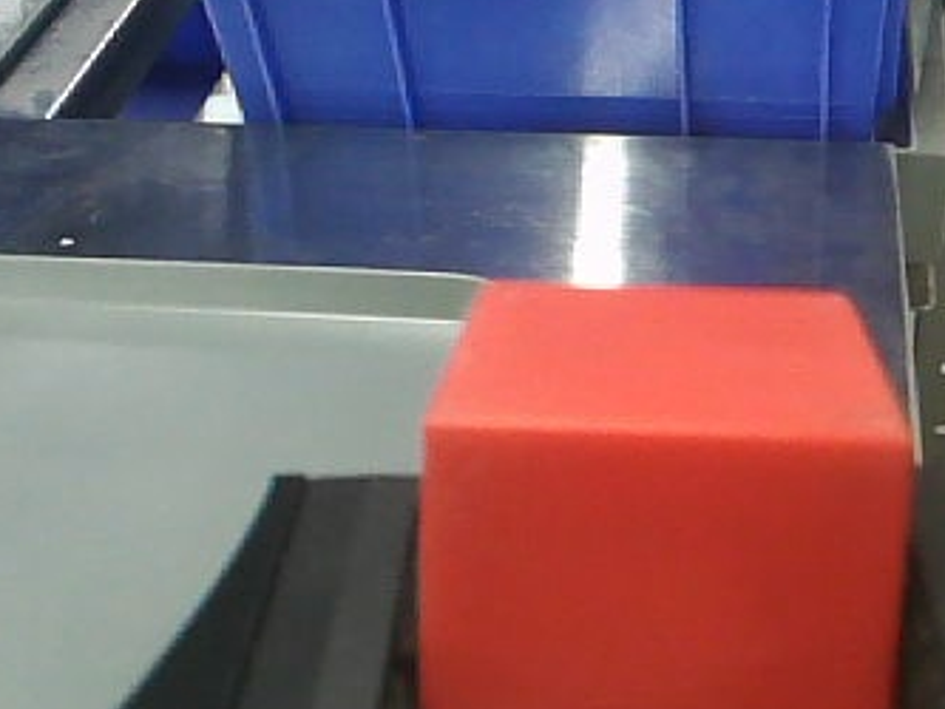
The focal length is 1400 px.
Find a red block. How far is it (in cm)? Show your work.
Location: (668, 557)
Opposite edges: (419, 595), (901, 606)
Size in the image = sqrt((901 - 419)**2 + (606 - 595)**2) = 482 px
True size ~ 3.4 cm
Depth = focal length * true size / size in the image = 1400 * 3.4 / 482 = 9.9 cm
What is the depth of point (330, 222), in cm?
60.5
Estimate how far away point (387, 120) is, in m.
0.690
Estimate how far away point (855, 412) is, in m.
0.094
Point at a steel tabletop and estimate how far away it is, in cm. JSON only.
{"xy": [710, 191], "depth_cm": 61.7}
